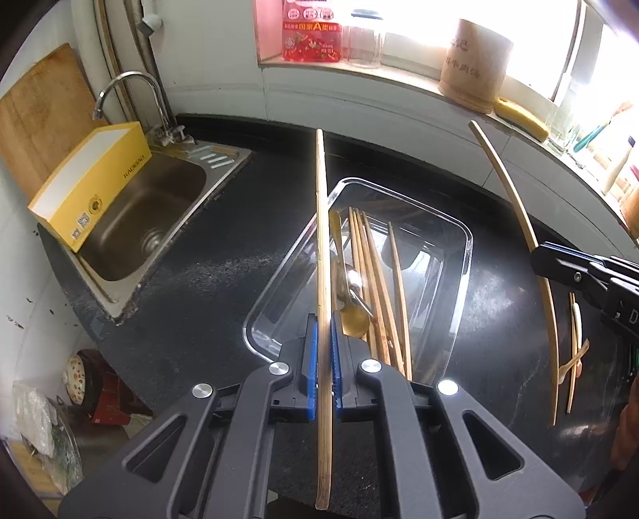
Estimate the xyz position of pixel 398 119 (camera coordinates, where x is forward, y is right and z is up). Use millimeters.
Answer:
(343, 128, 230)

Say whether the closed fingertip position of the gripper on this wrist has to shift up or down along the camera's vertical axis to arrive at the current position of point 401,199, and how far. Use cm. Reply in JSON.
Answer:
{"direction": "up", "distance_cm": 11.9}

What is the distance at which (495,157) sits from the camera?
130 millimetres

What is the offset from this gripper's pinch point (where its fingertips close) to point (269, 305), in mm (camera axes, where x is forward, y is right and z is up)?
(123, -53, -14)

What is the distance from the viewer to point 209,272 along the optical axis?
0.31 metres

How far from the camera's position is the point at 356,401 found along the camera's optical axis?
0.221 ft

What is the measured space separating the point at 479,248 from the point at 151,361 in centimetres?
51.1

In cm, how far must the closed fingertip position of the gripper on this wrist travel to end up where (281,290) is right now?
14.5

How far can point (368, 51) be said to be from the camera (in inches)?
11.91

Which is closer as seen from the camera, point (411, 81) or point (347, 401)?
point (347, 401)

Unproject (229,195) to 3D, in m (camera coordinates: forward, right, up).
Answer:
(0.386, -0.153, 0.107)

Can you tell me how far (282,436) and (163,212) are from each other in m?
0.39

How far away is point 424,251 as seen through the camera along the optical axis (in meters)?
0.33

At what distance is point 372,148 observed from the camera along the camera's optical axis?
15.80 inches

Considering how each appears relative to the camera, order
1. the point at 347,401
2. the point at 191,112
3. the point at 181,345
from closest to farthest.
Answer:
the point at 347,401
the point at 181,345
the point at 191,112

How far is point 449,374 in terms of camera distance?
0.24m

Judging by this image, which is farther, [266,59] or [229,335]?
[266,59]

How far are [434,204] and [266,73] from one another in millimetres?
390

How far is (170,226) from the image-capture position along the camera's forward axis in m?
0.35

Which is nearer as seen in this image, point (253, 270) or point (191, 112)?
point (253, 270)

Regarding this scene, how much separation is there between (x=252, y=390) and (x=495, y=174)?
0.46 m

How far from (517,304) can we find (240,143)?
24.01 inches

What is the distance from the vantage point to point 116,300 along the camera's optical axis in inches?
10.81

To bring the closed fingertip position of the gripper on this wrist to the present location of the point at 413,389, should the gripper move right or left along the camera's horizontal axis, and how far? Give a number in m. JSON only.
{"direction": "right", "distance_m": 0.033}

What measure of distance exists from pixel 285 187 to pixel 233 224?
10.9cm

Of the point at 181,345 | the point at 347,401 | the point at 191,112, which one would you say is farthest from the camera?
the point at 191,112

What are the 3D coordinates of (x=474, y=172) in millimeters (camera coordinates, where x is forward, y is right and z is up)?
(348, 269, 150)
